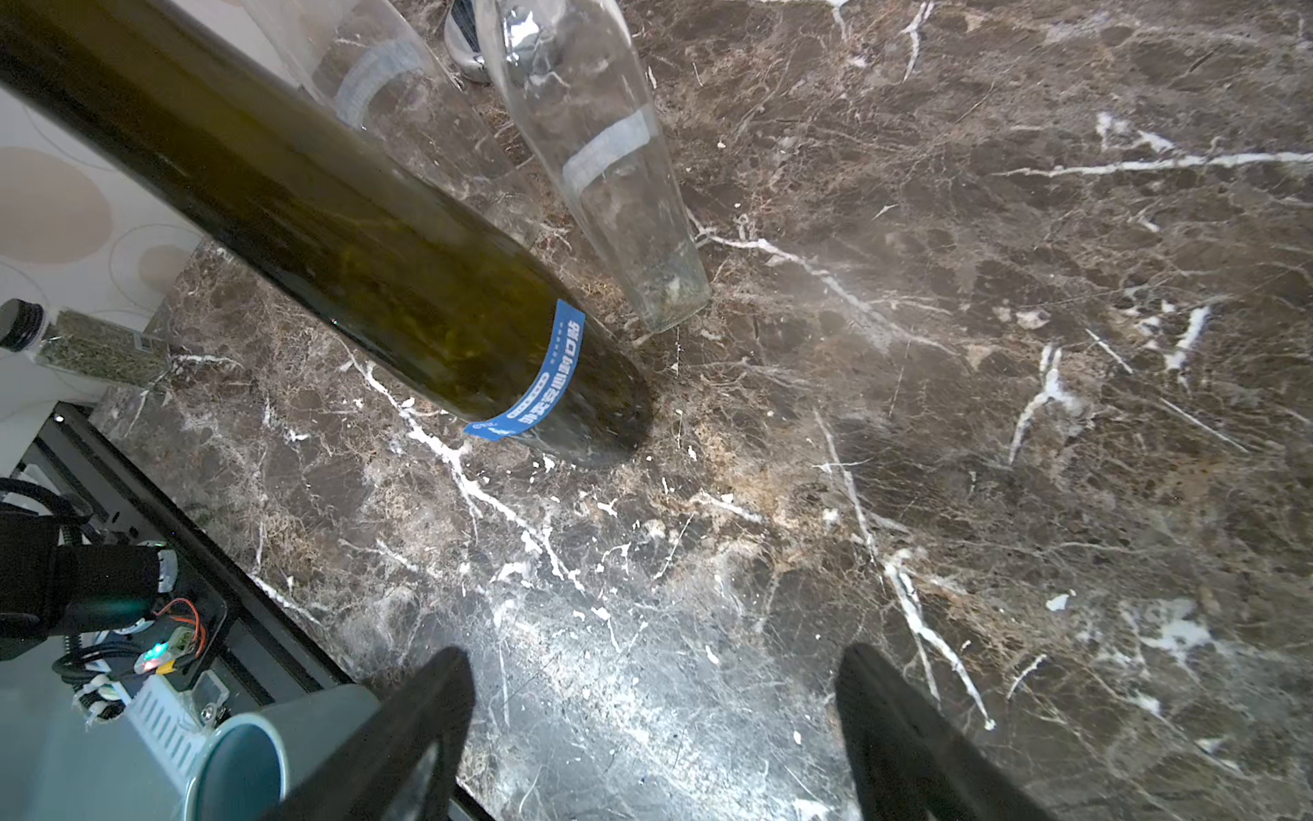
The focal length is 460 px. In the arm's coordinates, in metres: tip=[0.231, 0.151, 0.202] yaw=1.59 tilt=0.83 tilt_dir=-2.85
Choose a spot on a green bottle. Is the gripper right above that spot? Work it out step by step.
Green bottle: pixel (340, 234)
Spot straight below the gripper: (748, 608)
Offset right in the picture ≈ -0.090 m
Offset up in the picture ≈ 0.105 m
Picture right, in the arm's axes = (cos(yaw), sin(yaw)) = (cos(1.59), sin(1.59)) = (-0.019, 1.000)
Picture up, in the arm's axes = (-sin(yaw), cos(yaw)) = (-1.000, -0.019)
Move = offset right × picture right + offset up × picture up = -0.090 × (-0.019, 1.000) + 0.105 × (-1.000, -0.019) = (-0.103, -0.092) m
Goal = tip + move = (0.231, 0.151) + (-0.103, -0.092) = (0.128, 0.059) m
Length of the move = √((-0.103)² + (-0.092)²) = 0.138 m
Lined up (within 0.02 m)? 0.138 ≥ 0.02, so no
